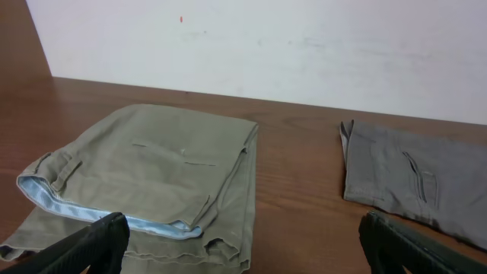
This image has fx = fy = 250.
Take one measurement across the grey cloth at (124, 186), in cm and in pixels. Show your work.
Actual size ≈ 25.7 cm
Opposite edges: (19, 176), (254, 200)
Apparent size = √((254 - 19)² + (200 - 176)²) = 236 px
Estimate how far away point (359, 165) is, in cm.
39.4
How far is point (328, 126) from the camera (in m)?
0.520
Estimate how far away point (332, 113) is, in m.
0.577
